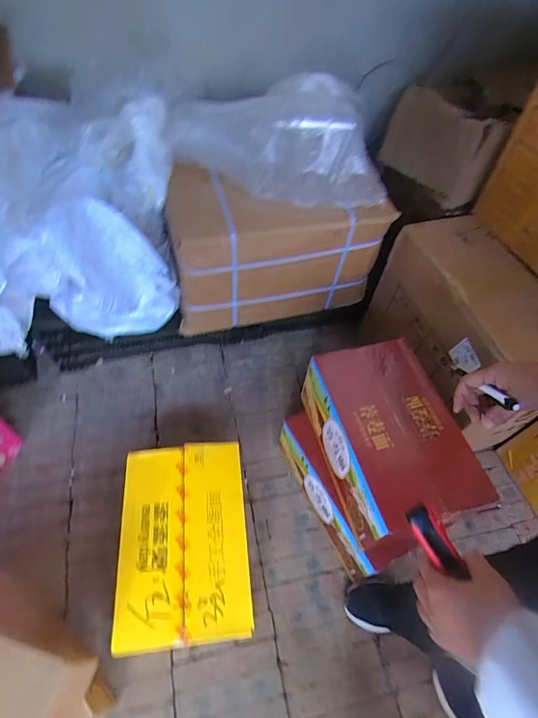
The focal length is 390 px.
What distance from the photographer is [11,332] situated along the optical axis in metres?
0.864

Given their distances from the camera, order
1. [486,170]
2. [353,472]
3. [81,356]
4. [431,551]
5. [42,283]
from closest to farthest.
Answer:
[431,551] < [353,472] < [42,283] < [486,170] < [81,356]

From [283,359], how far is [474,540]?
0.711 metres

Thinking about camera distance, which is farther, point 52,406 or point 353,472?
point 52,406

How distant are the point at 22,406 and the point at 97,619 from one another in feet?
1.909

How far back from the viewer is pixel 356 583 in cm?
93.7

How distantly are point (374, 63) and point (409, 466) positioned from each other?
106.8cm

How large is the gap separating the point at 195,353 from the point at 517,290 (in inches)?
34.76

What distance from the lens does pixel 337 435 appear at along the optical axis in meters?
0.818

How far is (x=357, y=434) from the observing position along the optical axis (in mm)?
783

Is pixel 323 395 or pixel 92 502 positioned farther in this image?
pixel 92 502

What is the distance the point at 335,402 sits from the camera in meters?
0.813

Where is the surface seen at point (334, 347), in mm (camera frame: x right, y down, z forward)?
(221, -40, 1324)

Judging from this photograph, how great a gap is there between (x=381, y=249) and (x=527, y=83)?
62.3 cm

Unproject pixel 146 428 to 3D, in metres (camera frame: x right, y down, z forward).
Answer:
(-0.351, 0.201, 1.133)

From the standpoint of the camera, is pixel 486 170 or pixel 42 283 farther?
pixel 486 170

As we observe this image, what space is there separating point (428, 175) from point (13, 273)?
1.083m

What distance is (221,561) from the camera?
2.721 feet

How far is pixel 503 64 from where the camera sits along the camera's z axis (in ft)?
3.464

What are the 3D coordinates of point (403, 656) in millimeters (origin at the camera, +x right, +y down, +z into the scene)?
(299, 658, 873)

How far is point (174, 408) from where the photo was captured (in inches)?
46.22

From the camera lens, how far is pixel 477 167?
3.276 feet

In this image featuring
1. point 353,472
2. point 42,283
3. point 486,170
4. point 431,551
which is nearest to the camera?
point 431,551
